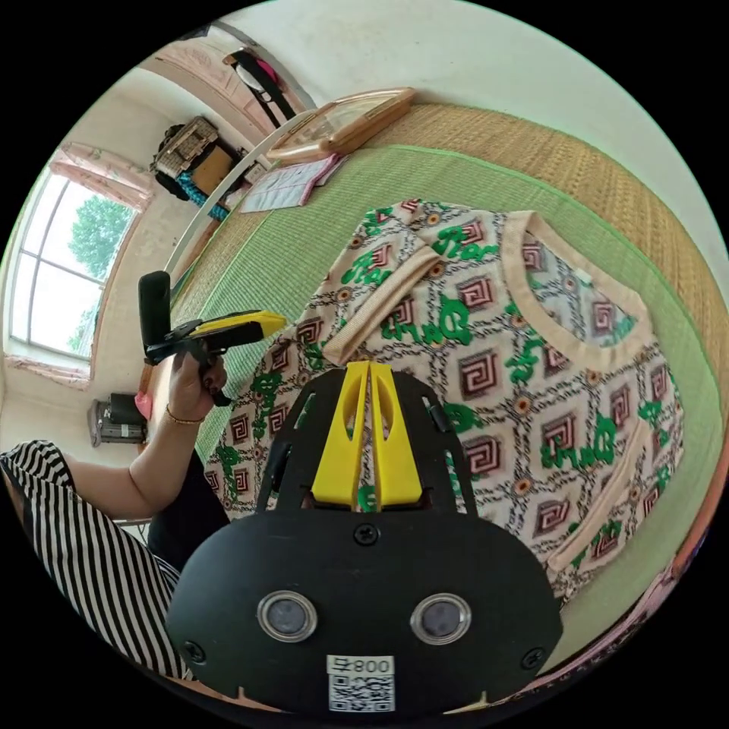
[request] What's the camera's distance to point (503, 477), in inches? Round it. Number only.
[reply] 8
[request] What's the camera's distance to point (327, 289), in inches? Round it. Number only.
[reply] 13
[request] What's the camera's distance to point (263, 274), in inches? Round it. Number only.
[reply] 16
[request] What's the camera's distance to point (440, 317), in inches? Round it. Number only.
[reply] 10
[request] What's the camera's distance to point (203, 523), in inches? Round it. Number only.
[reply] 13
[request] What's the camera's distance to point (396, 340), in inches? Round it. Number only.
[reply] 11
